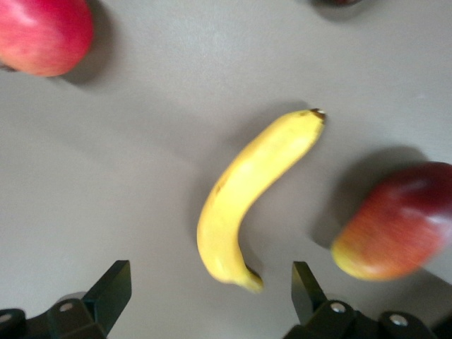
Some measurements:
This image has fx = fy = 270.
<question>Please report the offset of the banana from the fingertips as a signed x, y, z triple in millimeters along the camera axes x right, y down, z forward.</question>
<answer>(59, -91, 49)</answer>
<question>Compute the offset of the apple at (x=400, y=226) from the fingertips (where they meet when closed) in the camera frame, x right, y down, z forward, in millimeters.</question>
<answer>(138, -22, 37)</answer>
